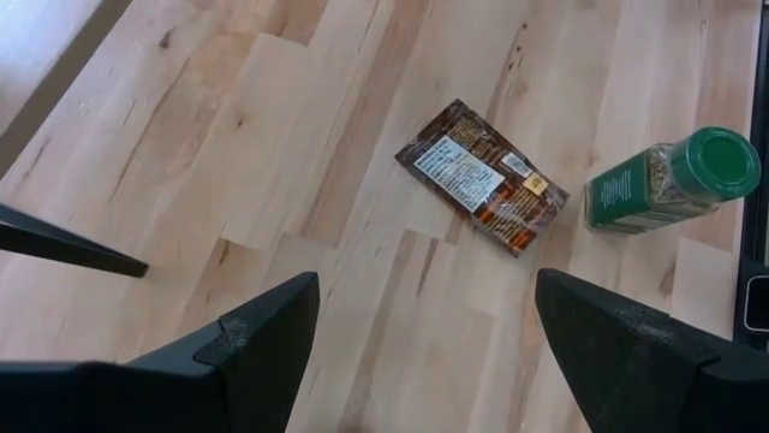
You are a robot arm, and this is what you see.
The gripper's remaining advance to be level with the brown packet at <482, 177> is 207 millimetres.
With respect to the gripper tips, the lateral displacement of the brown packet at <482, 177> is 65 millimetres right.
